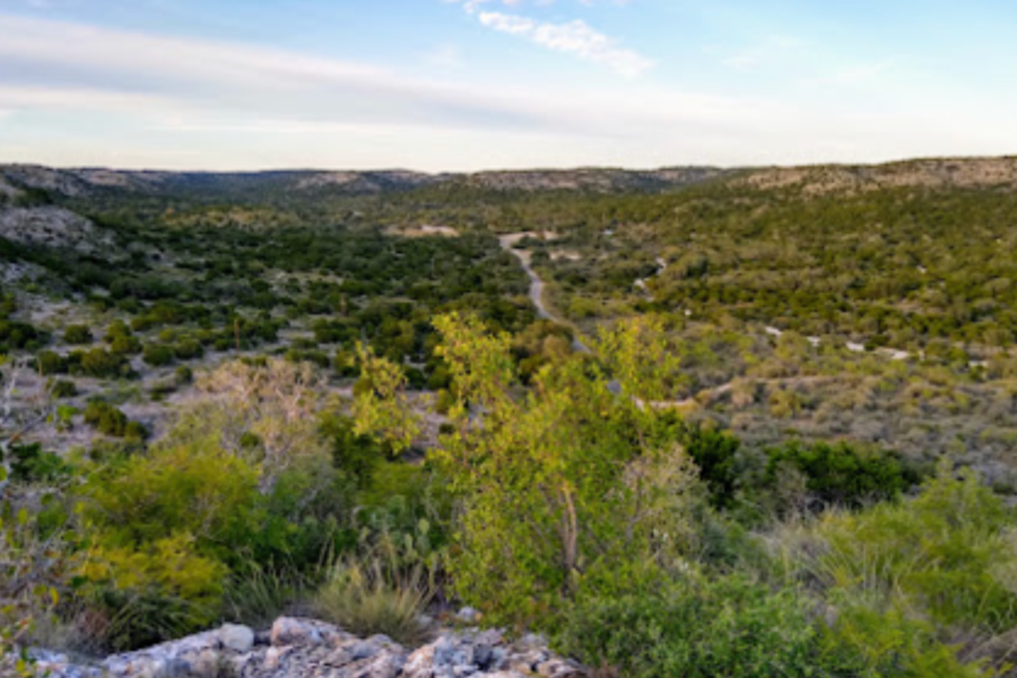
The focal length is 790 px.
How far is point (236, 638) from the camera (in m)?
4.762
